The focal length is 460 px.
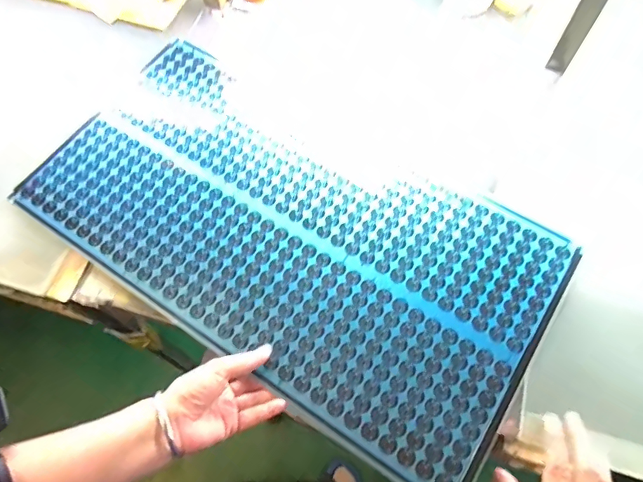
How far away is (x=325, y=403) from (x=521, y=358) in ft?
0.688

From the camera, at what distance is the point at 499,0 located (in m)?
0.732

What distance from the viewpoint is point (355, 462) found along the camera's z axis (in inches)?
44.45

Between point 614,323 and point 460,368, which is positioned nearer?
point 460,368

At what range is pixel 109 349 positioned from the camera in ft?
3.378

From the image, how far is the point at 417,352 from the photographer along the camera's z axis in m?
0.479

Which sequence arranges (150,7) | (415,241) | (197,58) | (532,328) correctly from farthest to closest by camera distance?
(150,7), (197,58), (415,241), (532,328)

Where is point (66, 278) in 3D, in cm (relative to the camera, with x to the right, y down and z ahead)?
(-30.6, 4.6, 54.1)

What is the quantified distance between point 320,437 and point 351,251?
97.5 cm

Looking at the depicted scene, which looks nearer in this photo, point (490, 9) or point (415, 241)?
point (415, 241)

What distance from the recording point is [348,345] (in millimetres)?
482

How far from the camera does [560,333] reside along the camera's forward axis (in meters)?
0.547

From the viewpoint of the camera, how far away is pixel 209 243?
54.4cm

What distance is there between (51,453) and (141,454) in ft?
0.218

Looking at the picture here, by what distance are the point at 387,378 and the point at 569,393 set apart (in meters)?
0.230

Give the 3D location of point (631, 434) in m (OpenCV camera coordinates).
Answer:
(0.334, 0.209, 0.491)

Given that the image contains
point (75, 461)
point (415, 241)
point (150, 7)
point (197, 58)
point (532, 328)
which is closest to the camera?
point (75, 461)

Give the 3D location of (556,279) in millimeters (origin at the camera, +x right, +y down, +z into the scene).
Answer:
(265, 44, 520)

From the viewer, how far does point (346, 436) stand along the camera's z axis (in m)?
0.443

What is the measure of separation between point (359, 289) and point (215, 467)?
1.024 meters

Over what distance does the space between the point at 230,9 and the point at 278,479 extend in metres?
1.197

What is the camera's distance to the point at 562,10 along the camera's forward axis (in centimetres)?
70.3

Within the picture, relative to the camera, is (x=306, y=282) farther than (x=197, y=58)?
No
